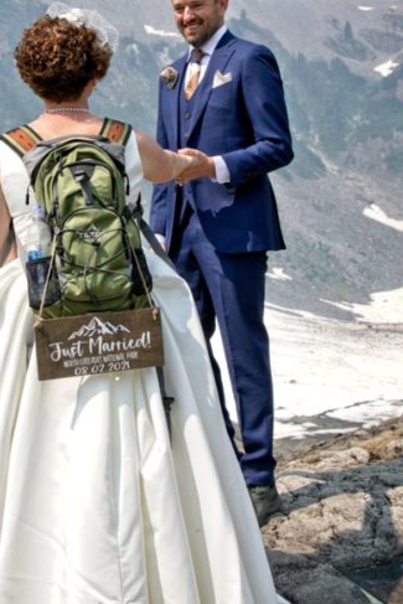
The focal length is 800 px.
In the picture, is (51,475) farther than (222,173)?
No

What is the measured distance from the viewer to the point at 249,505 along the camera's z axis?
10.6ft

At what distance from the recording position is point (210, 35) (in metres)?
4.47

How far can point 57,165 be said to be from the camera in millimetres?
2828

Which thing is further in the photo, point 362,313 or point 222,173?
point 362,313

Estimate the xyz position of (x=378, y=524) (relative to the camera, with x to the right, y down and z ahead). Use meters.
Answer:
(1.02, 1.27, 5.08)

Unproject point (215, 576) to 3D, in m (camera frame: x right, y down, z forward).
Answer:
(0.04, 0.96, 3.04)

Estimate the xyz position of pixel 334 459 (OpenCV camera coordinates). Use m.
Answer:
(1.07, 1.26, 7.00)

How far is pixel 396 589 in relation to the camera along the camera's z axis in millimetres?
4384

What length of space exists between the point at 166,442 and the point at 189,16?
254 cm

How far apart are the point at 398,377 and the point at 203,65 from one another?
122 ft

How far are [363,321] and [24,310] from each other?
236 feet

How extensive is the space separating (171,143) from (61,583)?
2694 millimetres

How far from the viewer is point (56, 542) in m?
2.94

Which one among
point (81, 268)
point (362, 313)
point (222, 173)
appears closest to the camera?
point (81, 268)

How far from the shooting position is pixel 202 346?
127 inches

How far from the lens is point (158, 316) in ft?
9.63

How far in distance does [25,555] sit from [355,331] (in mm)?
56127

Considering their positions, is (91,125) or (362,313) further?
(362,313)

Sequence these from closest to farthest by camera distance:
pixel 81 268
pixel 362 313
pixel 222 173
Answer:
pixel 81 268
pixel 222 173
pixel 362 313

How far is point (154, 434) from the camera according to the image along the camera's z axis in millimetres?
2978

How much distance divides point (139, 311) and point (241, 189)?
1.71 m

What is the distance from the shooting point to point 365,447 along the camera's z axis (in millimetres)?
7310
